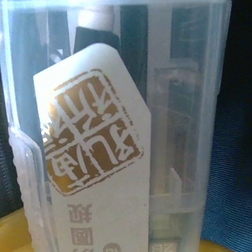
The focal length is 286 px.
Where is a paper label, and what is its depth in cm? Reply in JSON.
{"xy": [92, 160], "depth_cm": 6.3}
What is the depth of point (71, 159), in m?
0.063
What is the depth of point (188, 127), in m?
0.065
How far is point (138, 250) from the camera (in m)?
0.069
